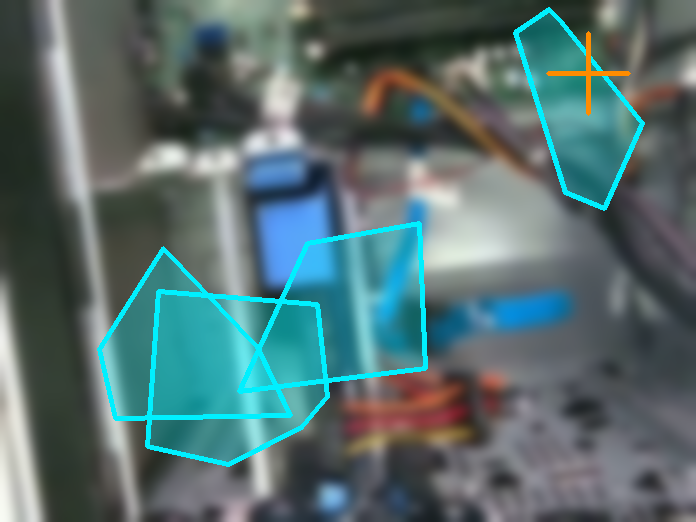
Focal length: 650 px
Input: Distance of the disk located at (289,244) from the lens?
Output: It's about 19.6 centimeters away.
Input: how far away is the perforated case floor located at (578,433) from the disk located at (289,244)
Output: That's roughly 17.0 centimeters.
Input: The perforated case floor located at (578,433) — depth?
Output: 28.9 centimeters from the camera.
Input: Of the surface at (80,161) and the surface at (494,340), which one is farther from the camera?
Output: Farther: the surface at (494,340)
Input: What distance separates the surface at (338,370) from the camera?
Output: The depth is 20.8 centimeters.
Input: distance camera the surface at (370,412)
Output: The surface at (370,412) sits about 20.5 centimeters away.
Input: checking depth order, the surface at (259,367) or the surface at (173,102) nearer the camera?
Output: That would be the surface at (259,367).
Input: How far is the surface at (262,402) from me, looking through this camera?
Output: It's roughly 20.9 centimeters from the lens.
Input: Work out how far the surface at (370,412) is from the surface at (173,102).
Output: About 17.4 centimeters, straight-line.
